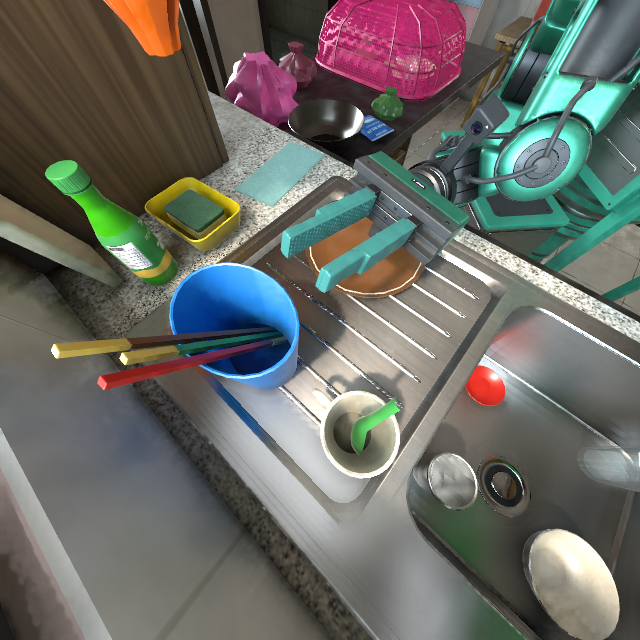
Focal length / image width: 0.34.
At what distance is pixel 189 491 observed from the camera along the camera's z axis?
0.25 m

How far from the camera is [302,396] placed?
33.5cm

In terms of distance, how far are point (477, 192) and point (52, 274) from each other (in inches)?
26.71

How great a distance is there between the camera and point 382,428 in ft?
0.95

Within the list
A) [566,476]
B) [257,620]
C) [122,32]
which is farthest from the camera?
[566,476]

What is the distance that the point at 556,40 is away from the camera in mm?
429

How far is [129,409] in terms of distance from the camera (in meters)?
0.28

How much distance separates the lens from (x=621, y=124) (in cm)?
49.6

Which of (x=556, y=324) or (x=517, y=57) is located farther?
(x=517, y=57)

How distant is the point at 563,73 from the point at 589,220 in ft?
2.42

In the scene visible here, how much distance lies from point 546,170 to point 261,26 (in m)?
2.23

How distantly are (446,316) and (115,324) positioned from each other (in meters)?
0.52

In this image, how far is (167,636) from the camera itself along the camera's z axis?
0.13 metres

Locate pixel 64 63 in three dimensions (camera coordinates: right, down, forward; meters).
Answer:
(-0.319, -0.320, 0.304)

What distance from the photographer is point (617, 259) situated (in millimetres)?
1513

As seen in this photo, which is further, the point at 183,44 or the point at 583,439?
the point at 583,439

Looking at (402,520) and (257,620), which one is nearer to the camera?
(257,620)

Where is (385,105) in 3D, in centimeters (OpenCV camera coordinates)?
(21.6, -70.8, 80.3)

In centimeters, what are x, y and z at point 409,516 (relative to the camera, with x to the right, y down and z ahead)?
(10.1, 22.1, 27.4)

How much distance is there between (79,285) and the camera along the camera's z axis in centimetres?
40.7

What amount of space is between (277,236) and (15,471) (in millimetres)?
405

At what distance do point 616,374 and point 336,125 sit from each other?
2.961ft

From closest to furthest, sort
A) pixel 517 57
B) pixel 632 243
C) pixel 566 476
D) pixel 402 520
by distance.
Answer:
1. pixel 402 520
2. pixel 566 476
3. pixel 517 57
4. pixel 632 243
